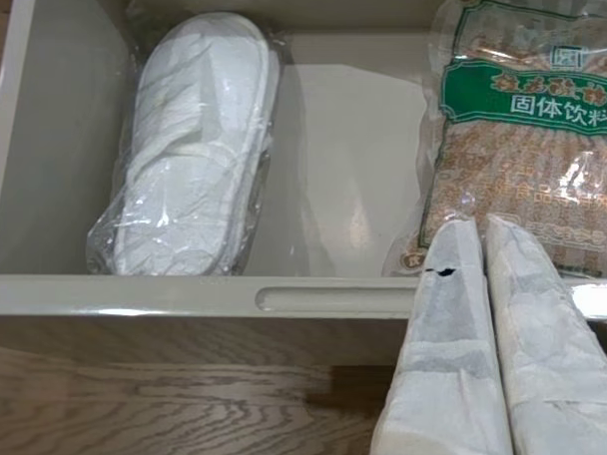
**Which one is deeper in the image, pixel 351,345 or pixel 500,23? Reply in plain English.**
Between pixel 500,23 and pixel 351,345, the more distant from the lens is pixel 500,23.

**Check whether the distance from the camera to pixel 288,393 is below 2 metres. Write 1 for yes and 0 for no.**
1

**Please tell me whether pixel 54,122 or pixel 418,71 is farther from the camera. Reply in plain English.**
Comparing pixel 54,122 with pixel 418,71, the object at greater depth is pixel 418,71.

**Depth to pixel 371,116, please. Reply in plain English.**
The camera sees pixel 371,116 at a depth of 0.583 metres.

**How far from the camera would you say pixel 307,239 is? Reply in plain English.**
The estimated depth of pixel 307,239 from the camera is 0.558 metres.

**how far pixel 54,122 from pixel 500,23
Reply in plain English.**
Pixel 500,23 lies at a distance from pixel 54,122 of about 0.352 metres.

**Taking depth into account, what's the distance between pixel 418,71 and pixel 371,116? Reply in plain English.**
distance from pixel 418,71 to pixel 371,116 is roughly 0.061 metres

